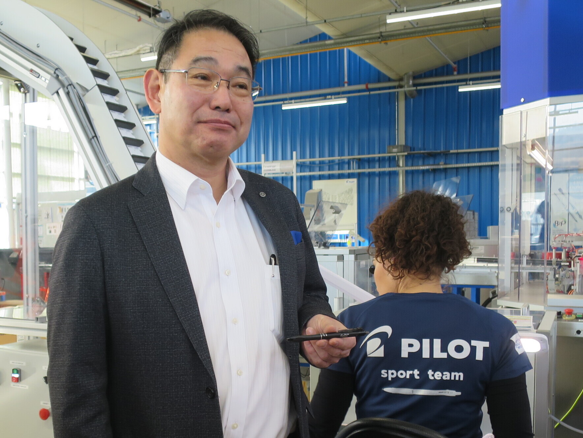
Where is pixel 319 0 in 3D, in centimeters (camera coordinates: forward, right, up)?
(876, 42, 332)

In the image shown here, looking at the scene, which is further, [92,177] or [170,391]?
[92,177]

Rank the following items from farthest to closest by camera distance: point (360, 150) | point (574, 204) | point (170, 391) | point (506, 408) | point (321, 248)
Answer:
point (360, 150) > point (321, 248) > point (574, 204) > point (506, 408) > point (170, 391)

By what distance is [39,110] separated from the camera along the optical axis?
3.00 metres

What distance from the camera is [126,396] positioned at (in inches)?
39.0

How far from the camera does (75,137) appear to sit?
2666 millimetres

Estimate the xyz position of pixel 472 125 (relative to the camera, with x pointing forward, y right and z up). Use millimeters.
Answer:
(12462, 3820, 1981)

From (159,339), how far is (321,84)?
13.2 metres

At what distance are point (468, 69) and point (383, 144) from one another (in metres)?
2.34

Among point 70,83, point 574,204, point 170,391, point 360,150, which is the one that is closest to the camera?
point 170,391

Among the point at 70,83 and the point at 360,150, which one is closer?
the point at 70,83

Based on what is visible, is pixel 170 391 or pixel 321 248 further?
pixel 321 248

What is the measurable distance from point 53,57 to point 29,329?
135cm

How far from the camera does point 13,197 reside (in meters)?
3.11

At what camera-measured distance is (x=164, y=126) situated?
110 centimetres

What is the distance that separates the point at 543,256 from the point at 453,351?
2610 millimetres

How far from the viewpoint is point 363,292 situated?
234cm

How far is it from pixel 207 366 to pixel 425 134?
40.9ft

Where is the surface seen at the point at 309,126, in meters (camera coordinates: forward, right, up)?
(13.84, 0.41, 2.22)

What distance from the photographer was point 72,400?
0.93 m

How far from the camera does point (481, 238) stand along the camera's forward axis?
8168mm

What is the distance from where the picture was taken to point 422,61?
1216 centimetres

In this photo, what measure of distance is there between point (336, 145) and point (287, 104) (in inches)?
74.4
